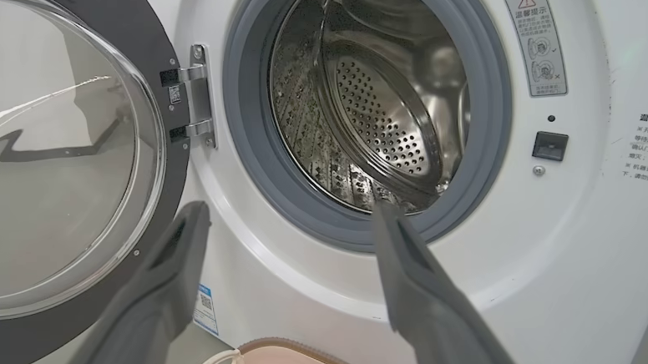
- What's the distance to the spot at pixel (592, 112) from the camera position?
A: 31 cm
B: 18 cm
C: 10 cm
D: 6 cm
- A: 31 cm
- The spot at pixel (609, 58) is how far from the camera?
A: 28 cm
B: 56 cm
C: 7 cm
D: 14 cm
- A: 28 cm
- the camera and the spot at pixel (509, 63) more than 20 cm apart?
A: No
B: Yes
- B: Yes
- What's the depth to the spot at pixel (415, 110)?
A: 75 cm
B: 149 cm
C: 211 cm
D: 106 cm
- A: 75 cm
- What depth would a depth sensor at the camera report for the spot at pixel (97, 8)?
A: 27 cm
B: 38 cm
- B: 38 cm
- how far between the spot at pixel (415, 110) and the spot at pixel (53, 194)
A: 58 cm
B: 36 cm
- A: 58 cm
